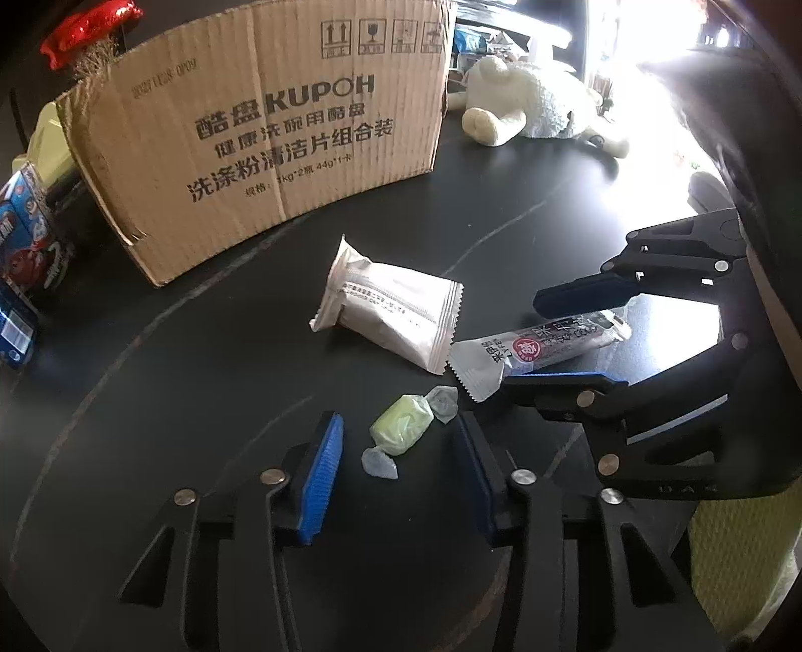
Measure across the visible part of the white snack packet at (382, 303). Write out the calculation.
True size ≈ 6.7 cm
Opposite edges: (326, 282), (453, 331)
Size in pixels = √((453 − 326)² + (331 − 282)²) = 136 px
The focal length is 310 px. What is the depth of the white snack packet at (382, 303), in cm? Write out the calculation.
Distance from the camera = focal length × true size / size in pixels = 310 × 6.7 / 136 = 15.3 cm
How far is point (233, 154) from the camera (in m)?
0.128
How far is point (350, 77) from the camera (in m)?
0.126
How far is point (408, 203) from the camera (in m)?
0.214
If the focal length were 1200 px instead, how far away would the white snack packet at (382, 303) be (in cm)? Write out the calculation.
Distance from the camera = focal length × true size / size in pixels = 1200 × 6.7 / 136 = 59.1 cm
